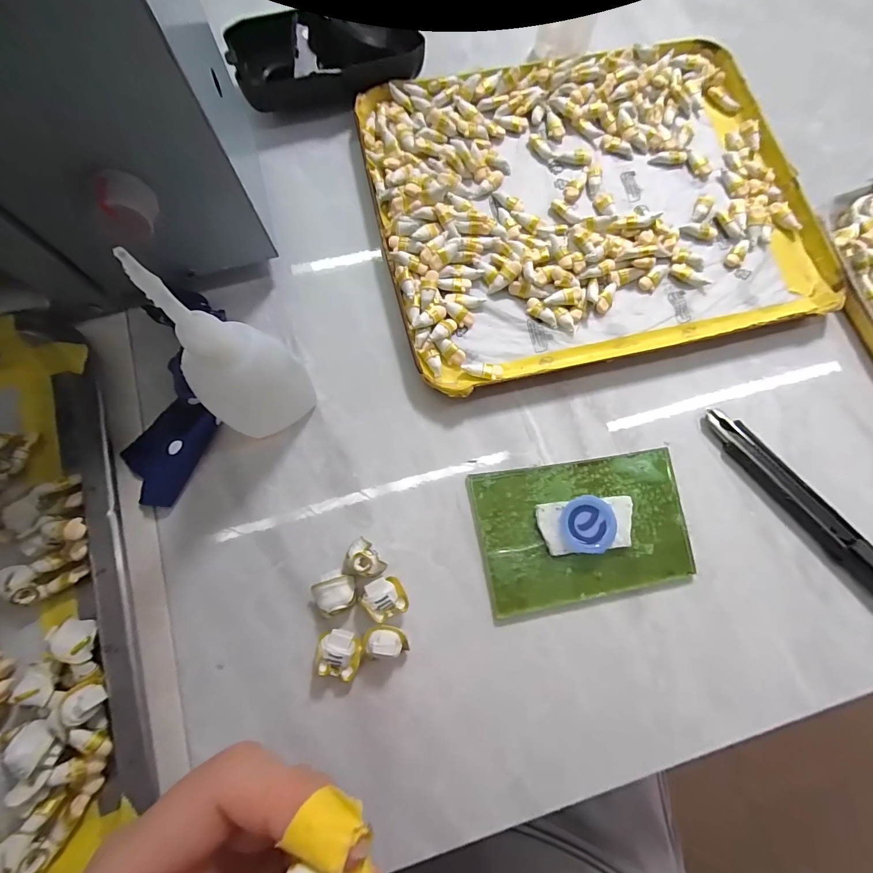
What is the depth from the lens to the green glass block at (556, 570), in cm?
20.4
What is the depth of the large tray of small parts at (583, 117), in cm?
23.4
